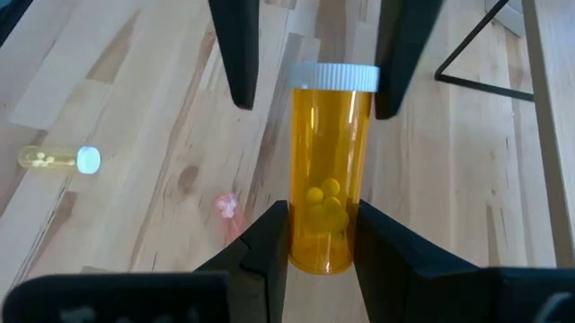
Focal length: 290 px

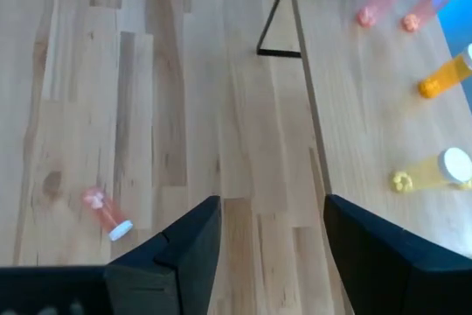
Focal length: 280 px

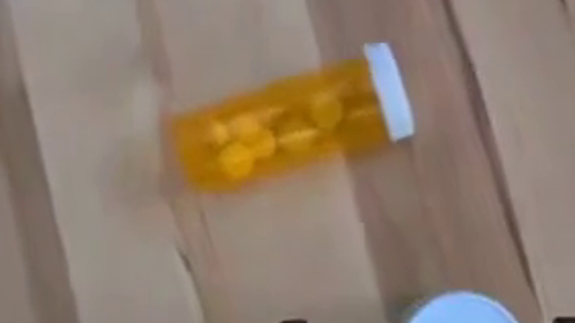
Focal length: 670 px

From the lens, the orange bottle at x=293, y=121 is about 18.8 centimeters away.
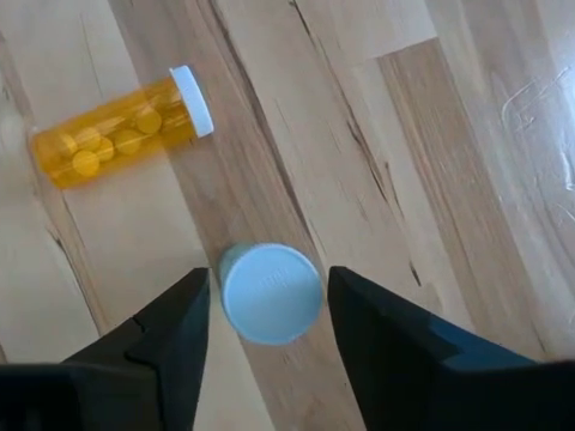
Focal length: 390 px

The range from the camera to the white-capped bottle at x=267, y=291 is 10.1 centimeters.
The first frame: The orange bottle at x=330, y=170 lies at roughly 8.7 centimeters from the camera.
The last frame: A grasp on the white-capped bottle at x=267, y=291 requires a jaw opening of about 2.7 centimeters.
